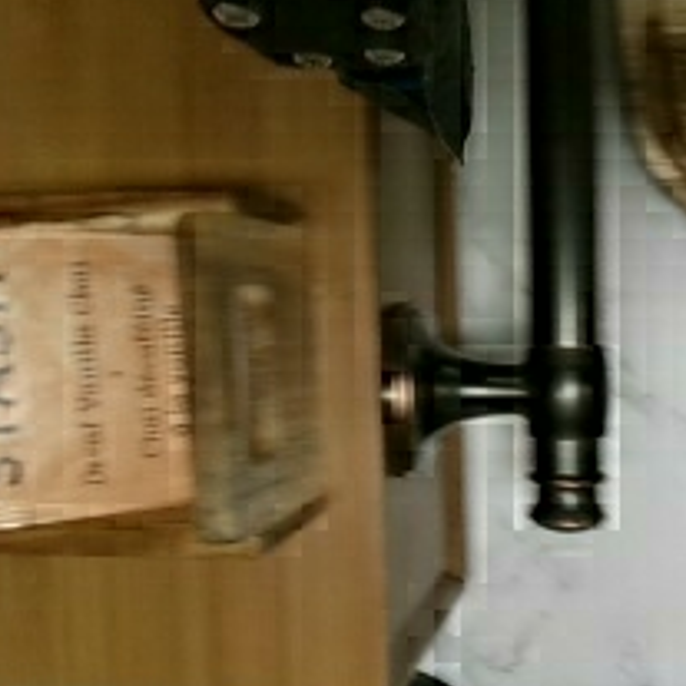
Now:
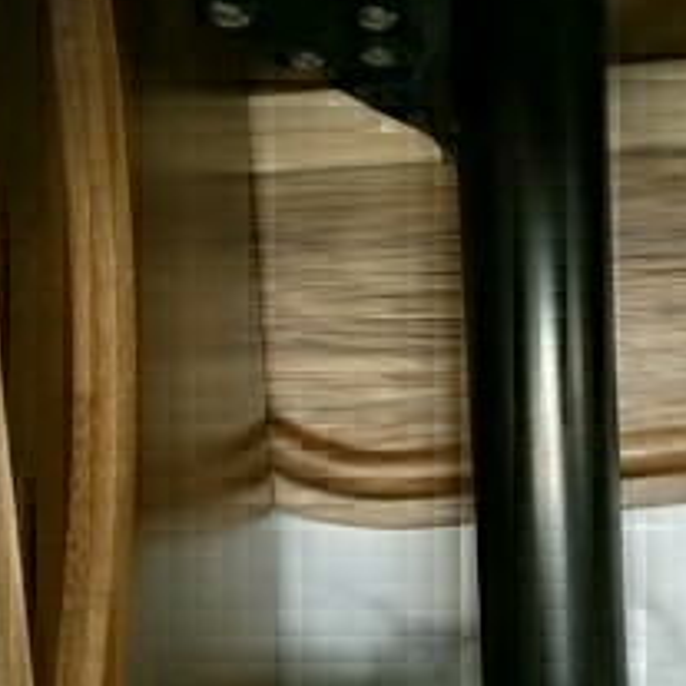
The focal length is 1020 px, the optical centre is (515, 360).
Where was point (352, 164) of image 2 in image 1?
out of view
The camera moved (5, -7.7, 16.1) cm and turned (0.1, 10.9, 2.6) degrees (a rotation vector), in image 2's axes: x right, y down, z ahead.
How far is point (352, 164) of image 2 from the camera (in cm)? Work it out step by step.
Same point in image 1: out of view, so can't triangulate
Estimated depth ≈ 20.0 cm
